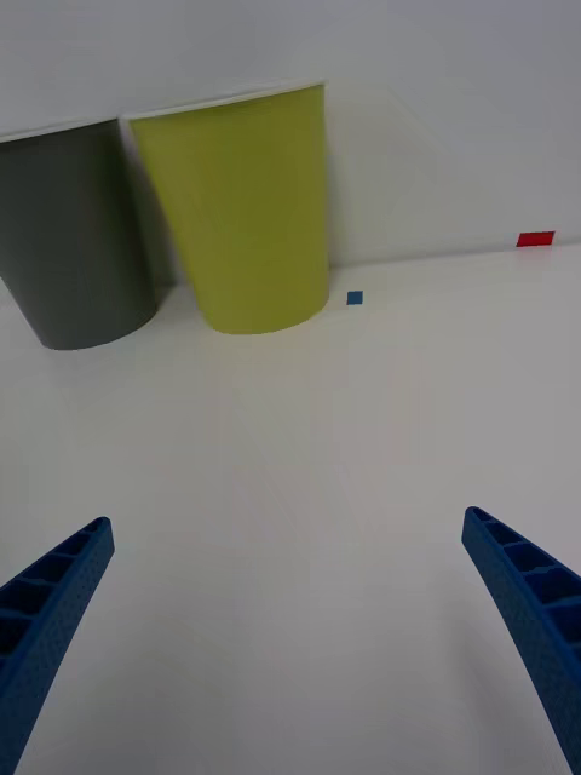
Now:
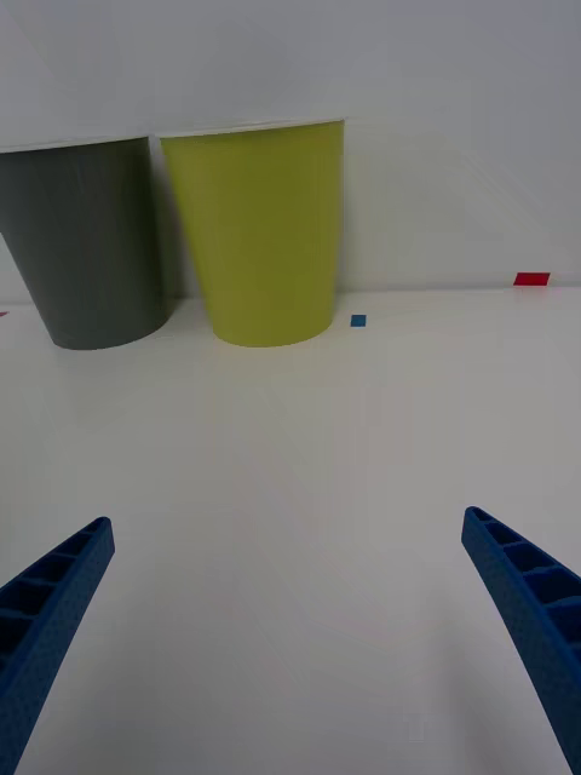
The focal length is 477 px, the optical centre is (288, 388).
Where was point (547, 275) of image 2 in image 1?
[552, 233]
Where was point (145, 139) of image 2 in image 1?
[115, 122]
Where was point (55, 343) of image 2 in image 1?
[42, 343]
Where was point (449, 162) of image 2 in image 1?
[441, 121]
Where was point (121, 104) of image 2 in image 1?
[87, 84]
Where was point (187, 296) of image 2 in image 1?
[176, 283]
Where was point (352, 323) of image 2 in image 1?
[349, 301]
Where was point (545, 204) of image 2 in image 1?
[545, 158]
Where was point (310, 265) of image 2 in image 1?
[300, 244]
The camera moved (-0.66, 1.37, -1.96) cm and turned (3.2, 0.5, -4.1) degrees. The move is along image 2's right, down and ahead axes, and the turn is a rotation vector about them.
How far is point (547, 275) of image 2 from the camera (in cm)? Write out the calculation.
Same point in image 1: (552, 233)
Lens distortion: small
Without the rotation = (552, 233) rotated by (-3.2, -0.5, 4.1) degrees = (552, 281)
Shift in y = 281 - 275 = 6 px, too small to triangulate
Depth ≈ 65.9 cm
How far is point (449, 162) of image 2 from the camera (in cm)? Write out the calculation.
Same point in image 1: (441, 121)
Lens distortion: small
Without the rotation = (441, 121) rotated by (-3.2, -0.5, 4.1) degrees = (449, 167)
Shift in y = 167 - 162 = 5 px, too small to triangulate
Depth ≈ 58.9 cm
